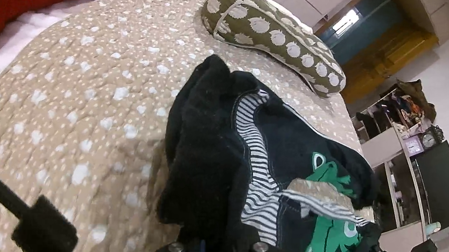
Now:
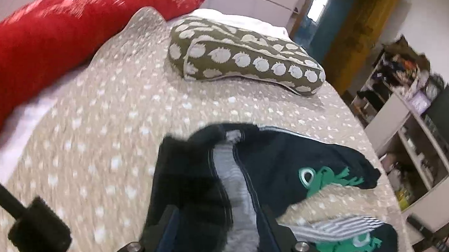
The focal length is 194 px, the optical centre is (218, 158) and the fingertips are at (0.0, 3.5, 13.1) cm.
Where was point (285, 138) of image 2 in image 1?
[300, 126]
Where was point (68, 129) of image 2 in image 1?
[75, 44]
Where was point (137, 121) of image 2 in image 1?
[156, 58]
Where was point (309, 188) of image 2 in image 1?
[314, 173]
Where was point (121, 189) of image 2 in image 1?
[120, 125]
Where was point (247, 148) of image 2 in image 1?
[266, 117]
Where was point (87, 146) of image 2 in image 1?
[92, 66]
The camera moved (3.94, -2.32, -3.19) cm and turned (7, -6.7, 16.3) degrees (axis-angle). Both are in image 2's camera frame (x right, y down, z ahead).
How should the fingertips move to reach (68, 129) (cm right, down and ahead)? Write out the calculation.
Match in image 1: (75, 44)
Lens distortion: too large to triangulate
Depth by eye ≈ 22.3 cm
Right of the camera ≈ -22.4 cm
Down from the camera ≈ -4.4 cm
Offset = (right, down, depth) - fingertips = (-22.4, -4.4, 22.3) - (0.0, 3.5, 13.1) = (-22.4, -7.9, 9.2) cm
Between the fingers? no
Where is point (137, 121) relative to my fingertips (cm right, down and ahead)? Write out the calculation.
Match in image 1: (156, 58)
Lens distortion: too large to triangulate
Depth by eye ≈ 27.6 cm
Right of the camera ≈ -12.3 cm
Down from the camera ≈ -5.7 cm
Offset = (right, down, depth) - fingertips = (-12.3, -5.7, 27.6) - (0.0, 3.5, 13.1) = (-12.3, -9.2, 14.5) cm
Between the fingers? no
